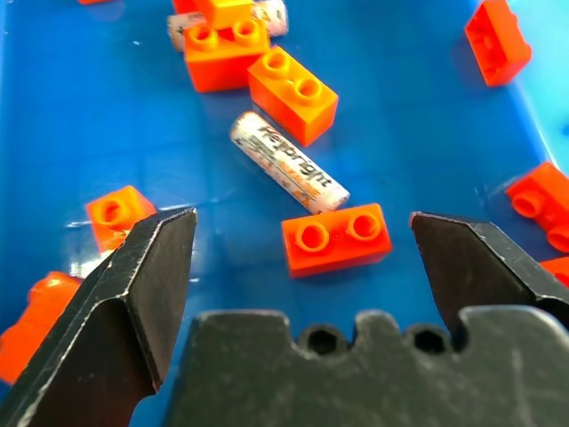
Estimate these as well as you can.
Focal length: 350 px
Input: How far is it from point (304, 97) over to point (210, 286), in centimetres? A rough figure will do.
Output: Roughly 7 centimetres.
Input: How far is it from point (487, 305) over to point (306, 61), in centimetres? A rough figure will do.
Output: Roughly 12 centimetres.
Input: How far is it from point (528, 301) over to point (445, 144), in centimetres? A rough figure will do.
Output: Roughly 8 centimetres.
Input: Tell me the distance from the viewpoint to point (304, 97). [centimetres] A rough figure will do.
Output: About 12 centimetres.
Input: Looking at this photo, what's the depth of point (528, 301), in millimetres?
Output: The camera is 61 millimetres from point (528, 301).
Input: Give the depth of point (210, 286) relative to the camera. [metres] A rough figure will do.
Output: It's roughly 0.12 metres from the lens.
